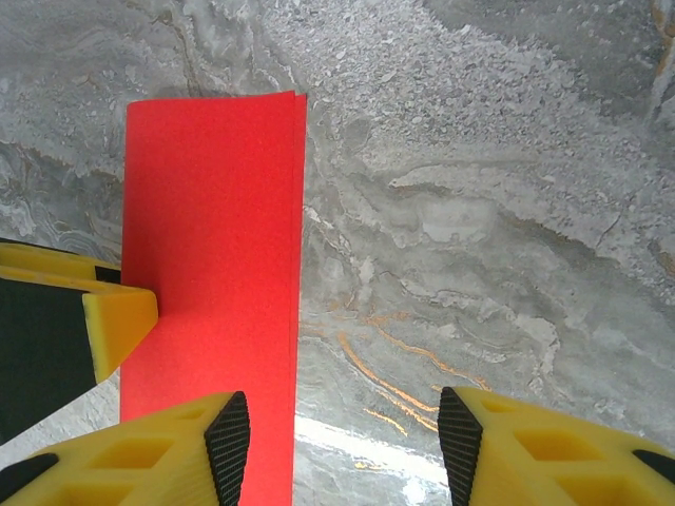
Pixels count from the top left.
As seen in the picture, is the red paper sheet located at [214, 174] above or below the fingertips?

Above.

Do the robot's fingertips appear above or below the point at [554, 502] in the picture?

Above.

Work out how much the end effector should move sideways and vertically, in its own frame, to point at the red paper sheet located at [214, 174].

Left: 2.2 in and up: 1.0 in.

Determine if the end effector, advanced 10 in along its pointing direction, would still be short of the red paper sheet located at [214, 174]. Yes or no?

No.

